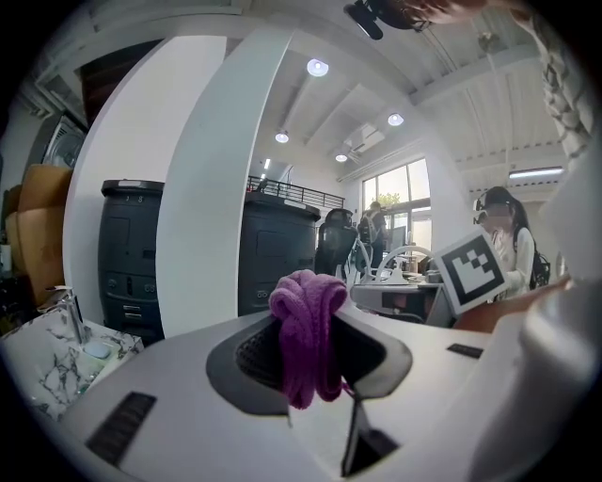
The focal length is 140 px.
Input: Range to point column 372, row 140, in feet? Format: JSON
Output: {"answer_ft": 15.1}
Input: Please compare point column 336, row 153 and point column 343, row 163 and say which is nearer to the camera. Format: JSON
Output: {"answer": "point column 336, row 153"}
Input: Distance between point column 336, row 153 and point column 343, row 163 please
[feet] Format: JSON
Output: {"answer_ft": 3.8}
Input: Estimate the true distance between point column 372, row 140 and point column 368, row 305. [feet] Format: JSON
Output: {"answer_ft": 21.4}
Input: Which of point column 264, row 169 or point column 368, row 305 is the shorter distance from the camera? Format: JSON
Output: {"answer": "point column 368, row 305"}
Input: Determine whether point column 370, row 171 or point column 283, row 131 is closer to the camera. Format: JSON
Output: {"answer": "point column 283, row 131"}
